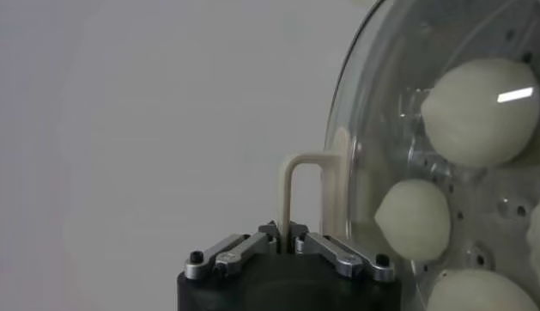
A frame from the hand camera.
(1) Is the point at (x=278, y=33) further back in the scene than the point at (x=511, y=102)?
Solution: Yes.
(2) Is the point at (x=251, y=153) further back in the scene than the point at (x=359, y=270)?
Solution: Yes.
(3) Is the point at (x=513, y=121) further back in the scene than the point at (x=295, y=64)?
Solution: No.
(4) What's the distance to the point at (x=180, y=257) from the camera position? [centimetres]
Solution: 50.5 cm.
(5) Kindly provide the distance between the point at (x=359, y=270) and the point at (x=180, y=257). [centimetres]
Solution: 43.0 cm.
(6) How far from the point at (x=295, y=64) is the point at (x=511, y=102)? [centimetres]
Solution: 36.8 cm.
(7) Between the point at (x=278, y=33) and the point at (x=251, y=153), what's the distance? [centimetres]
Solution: 21.5 cm.
